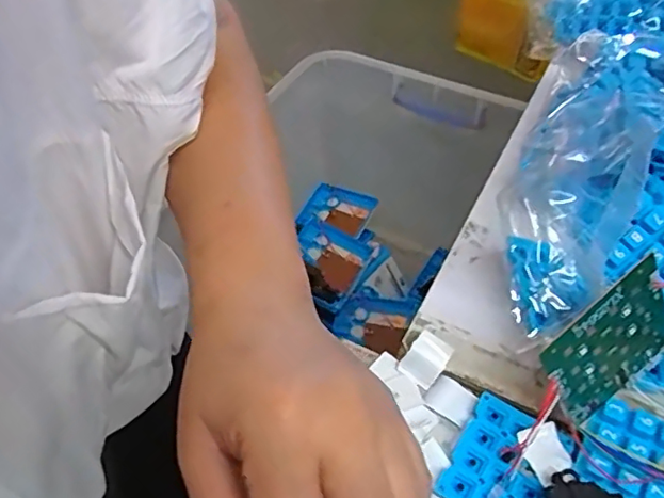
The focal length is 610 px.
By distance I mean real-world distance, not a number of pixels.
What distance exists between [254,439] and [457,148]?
1018 mm

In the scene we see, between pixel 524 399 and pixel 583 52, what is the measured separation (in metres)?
0.244

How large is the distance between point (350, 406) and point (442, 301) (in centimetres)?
15.4

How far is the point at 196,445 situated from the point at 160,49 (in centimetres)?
18.2

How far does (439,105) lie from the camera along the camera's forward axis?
1.024 metres

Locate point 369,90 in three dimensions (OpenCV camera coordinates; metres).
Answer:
(0.076, -0.324, 1.245)

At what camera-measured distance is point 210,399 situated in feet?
0.728

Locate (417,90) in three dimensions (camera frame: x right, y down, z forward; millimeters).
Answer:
(147, -273, 1051)

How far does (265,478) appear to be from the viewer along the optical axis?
0.651 ft

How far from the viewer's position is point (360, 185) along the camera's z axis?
1.332m

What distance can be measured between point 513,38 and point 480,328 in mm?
1486

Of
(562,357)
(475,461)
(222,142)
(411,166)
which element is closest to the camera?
(562,357)

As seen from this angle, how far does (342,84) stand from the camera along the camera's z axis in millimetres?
1279

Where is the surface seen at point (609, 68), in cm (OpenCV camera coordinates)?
(17.8, -11.6, 39.2)

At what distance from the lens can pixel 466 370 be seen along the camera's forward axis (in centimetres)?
33.3

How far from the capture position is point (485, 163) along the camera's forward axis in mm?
1117

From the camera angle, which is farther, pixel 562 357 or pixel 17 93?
pixel 562 357

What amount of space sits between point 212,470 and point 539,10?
1.560ft

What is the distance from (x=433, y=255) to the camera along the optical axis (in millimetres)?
1245

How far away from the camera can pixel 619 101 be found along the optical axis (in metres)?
0.371

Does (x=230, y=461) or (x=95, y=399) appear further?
(x=95, y=399)

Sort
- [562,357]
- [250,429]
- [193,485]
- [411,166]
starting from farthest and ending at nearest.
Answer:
[411,166]
[562,357]
[193,485]
[250,429]
